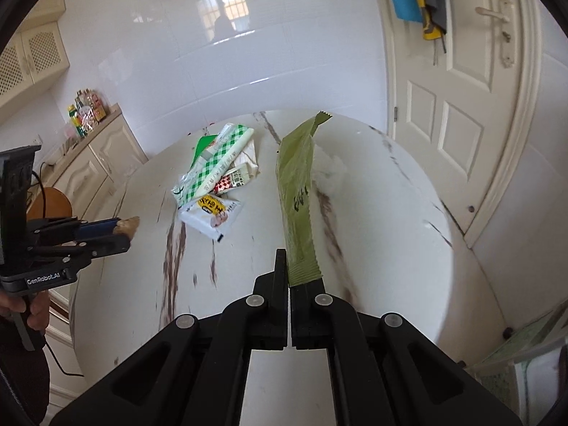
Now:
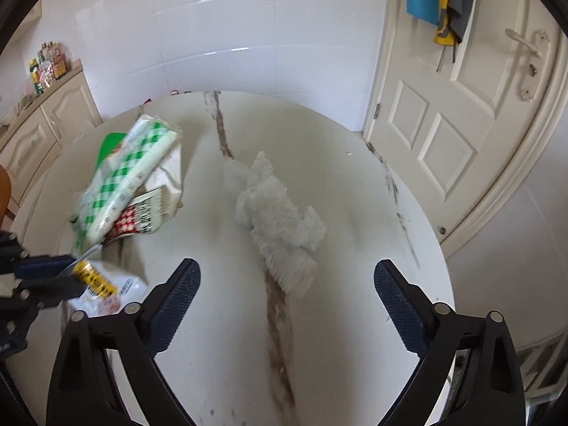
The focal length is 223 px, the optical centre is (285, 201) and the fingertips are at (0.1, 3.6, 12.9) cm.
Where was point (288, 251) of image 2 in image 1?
[327, 176]
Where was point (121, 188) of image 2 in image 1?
[222, 161]
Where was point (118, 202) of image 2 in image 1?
[220, 170]
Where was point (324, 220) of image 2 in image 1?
[346, 164]
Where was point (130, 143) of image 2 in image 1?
[222, 138]
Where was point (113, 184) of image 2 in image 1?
[216, 160]
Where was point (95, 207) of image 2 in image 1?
[201, 176]
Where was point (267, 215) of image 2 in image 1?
[313, 160]
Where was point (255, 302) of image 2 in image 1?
[312, 205]
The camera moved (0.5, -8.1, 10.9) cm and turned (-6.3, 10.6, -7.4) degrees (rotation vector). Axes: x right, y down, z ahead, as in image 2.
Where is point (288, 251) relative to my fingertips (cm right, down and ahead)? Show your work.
In image 1: (327, 176)
Lens distortion: small
Corrected for the turn = (327, 176) rotated by (6.3, -10.6, 7.4) degrees = (290, 154)
Disparity in y = 154 - 251 = -97 px
Pixels from centre = 154 - 201 = -47 px
Depth = (focal length * move down - pixels from centre * move ahead) / disparity = (223 * (-8.1) - (-47) * 10.9) / (-97) = (-1806.3 - (-512.3)) / (-97) = -1294 / (-97) = 13.3 cm
Right of the camera = (x - centre x) * depth / focal length = (288 - 285) * 13.3 / 223 = 0.2 cm
Down from the camera = (y - centre y) * depth / focal length = (251 - 201) * 13.3 / 223 = 3.0 cm
Offset = (right, down, depth) - fingertips = (0.2, 3.0, 13.3) - (0.1, 3.6, 12.9) = (0.1, -0.6, 0.4) cm
Is that point where the fingertips would close? maybe
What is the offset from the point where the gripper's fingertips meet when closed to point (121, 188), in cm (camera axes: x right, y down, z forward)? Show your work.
In image 1: (222, 161)
Lens distortion: significant, but it mostly cancels in the depth
Corrected for the turn = (222, 161) rotated by (6.3, -10.6, 7.4) degrees = (180, 120)
Disparity in y = 120 - 188 = -68 px
Pixels from centre = 120 - 201 = -81 px
Depth = (focal length * move down - pixels from centre * move ahead) / disparity = (223 * (-8.1) - (-81) * 10.9) / (-68) = (-1806.3 - (-882.9)) / (-68) = -923.4 / (-68) = 13.6 cm
Right of the camera: about -12.4 cm
Down from the camera: about -1.0 cm
Offset = (right, down, depth) - fingertips = (-12.4, -1.0, 13.6) - (0.1, 3.6, 12.9) = (-12.5, -4.6, 0.7) cm
Is that point where the fingertips would close? no
